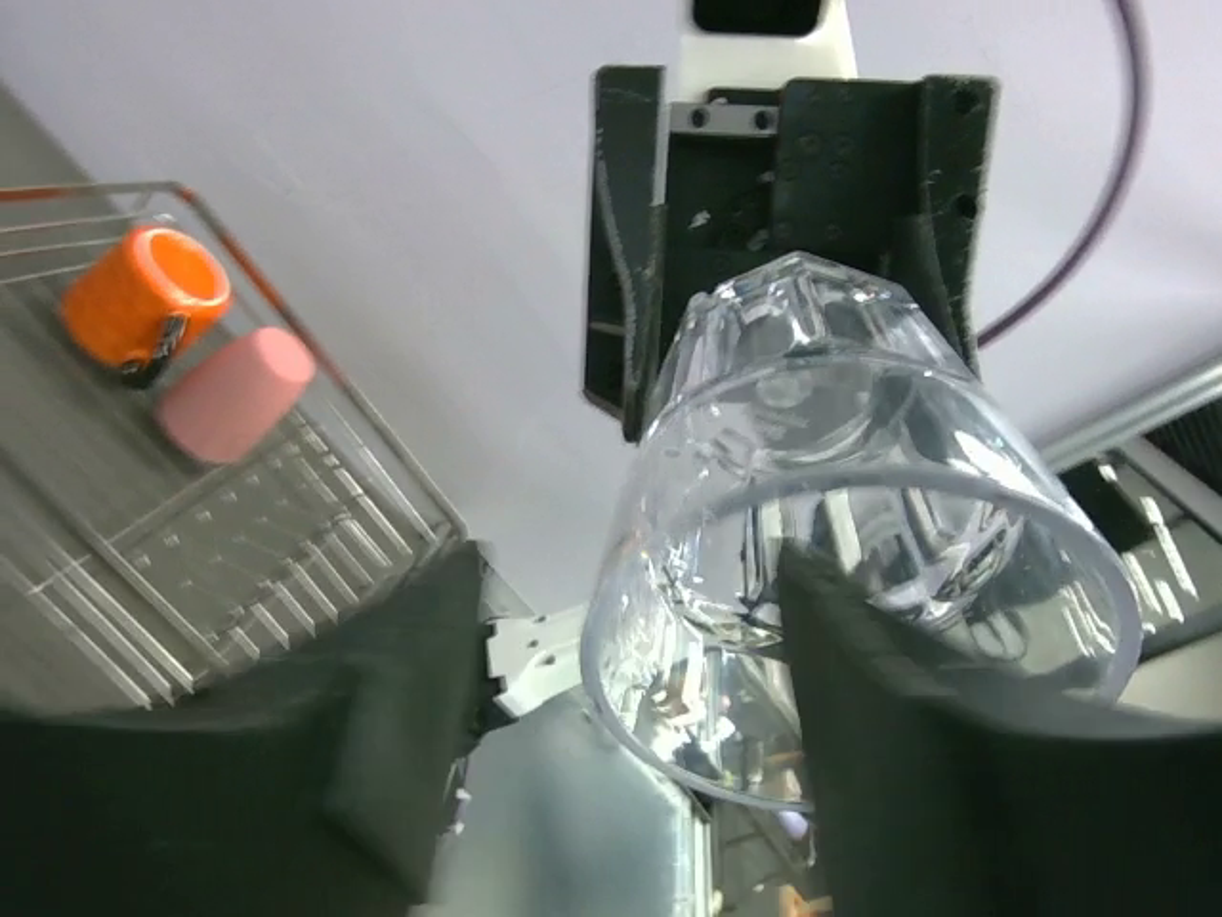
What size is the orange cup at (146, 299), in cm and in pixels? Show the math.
Physical size ≈ 12.0 cm
Edge pixels: (88, 354), (202, 248)
Size in pixels = √((202 − 88)² + (354 − 248)²) = 156 px
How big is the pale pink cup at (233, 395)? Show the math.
Physical size ≈ 12.7 cm
Edge pixels: (181, 448), (293, 336)
Size in pixels = √((293 − 181)² + (448 − 336)²) = 158 px
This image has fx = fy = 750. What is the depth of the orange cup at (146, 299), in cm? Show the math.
Distance = focal length × physical size / size in pixels = 750 × 12.0 / 156 = 57.7 cm
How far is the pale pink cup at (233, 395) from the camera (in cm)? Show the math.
Distance = focal length × physical size / size in pixels = 750 × 12.7 / 158 = 60.3 cm
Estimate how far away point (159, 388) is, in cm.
63.7
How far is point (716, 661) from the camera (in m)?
0.14
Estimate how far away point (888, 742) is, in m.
0.07
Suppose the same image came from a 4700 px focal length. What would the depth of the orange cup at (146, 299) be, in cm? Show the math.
Distance = focal length × physical size / size in pixels = 4700 × 12.0 / 156 = 361.5 cm
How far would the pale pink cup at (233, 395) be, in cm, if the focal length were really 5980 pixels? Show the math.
Distance = focal length × physical size / size in pixels = 5980 × 12.7 / 158 = 480.7 cm
